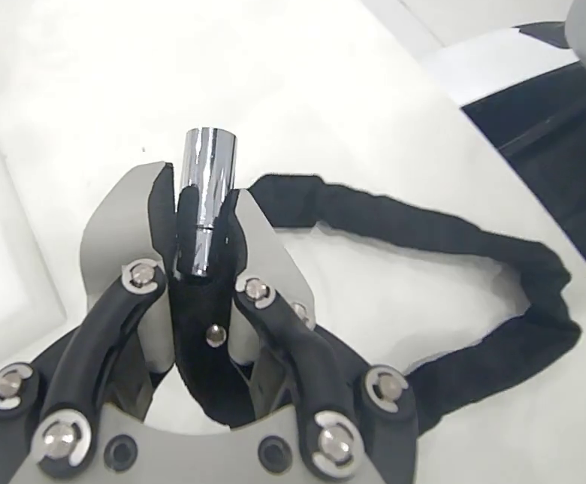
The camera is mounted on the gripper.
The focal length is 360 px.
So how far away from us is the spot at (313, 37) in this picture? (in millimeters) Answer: 301
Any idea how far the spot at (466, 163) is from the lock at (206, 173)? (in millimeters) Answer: 211
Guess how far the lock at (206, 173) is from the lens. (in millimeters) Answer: 118
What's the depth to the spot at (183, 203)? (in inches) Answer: 4.5
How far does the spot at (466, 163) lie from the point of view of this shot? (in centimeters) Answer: 26.9
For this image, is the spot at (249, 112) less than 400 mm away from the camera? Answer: yes
